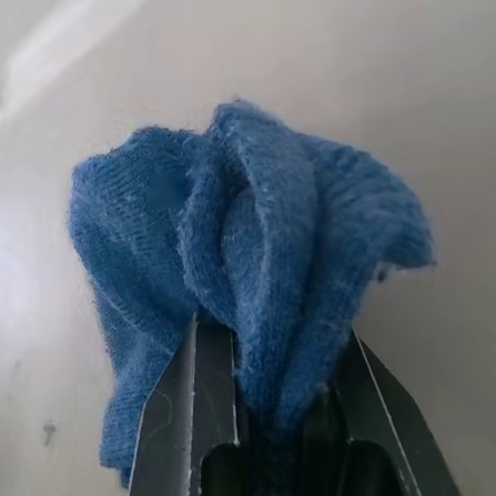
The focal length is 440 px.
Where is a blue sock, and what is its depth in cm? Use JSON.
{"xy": [242, 274], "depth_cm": 7.0}
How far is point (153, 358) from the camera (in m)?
0.099
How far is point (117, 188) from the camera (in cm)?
9.4
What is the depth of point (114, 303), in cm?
9.7
